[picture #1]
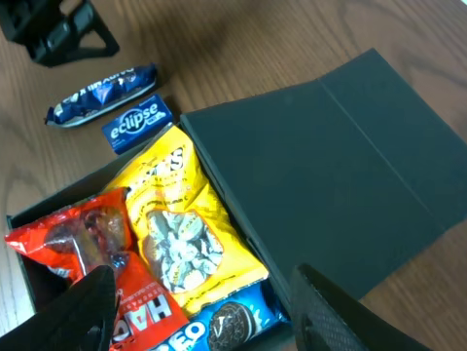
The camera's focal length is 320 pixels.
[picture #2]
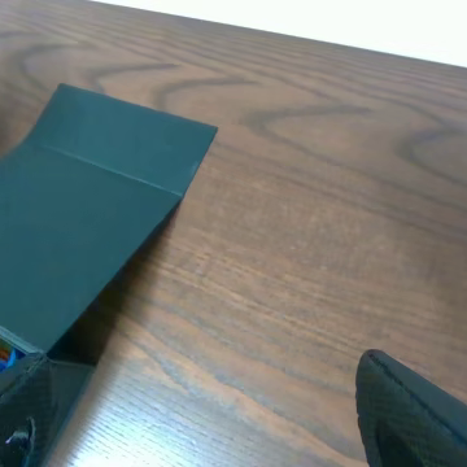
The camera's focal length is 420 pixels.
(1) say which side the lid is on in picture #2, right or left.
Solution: left
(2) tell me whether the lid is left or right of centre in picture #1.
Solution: right
